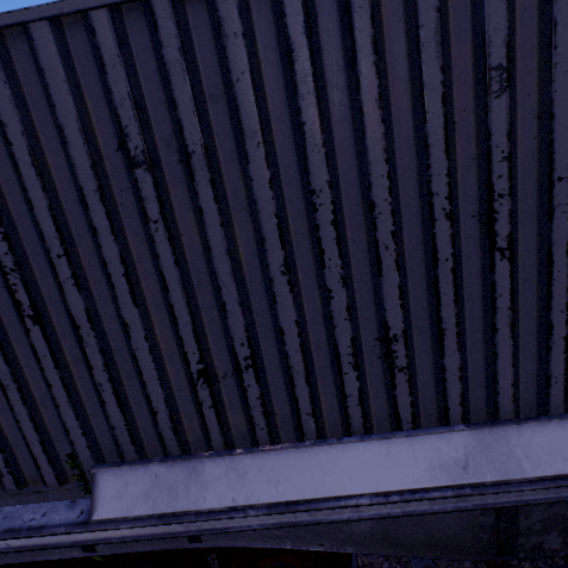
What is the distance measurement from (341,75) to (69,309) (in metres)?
1.84

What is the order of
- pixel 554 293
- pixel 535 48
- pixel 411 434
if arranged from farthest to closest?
pixel 411 434 → pixel 554 293 → pixel 535 48

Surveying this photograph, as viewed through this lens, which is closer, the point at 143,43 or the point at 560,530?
the point at 143,43

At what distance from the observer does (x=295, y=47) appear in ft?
5.40

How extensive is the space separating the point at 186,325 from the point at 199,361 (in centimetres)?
22

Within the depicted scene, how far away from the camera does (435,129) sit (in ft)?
5.48

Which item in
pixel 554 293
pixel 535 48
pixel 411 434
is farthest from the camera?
pixel 411 434

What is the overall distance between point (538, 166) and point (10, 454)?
344 centimetres

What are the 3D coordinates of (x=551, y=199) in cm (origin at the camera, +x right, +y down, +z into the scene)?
(128, -40, 170)

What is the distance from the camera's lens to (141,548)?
101 inches

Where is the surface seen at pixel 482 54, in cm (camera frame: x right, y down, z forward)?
(87, -100, 156)

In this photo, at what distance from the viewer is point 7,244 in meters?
2.10

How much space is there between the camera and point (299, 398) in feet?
7.19

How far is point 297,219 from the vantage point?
75.2 inches

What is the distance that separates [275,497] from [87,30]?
2.52 meters

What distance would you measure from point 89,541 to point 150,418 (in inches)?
31.2

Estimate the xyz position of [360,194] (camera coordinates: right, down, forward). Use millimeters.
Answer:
(380, -439, 1833)

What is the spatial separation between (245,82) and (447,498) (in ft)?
7.69

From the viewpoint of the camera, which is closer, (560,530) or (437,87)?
(437,87)

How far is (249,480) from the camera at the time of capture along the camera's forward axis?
226cm

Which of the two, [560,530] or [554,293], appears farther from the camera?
[560,530]

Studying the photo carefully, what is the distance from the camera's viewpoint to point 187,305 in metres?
2.09

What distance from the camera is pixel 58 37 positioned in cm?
177
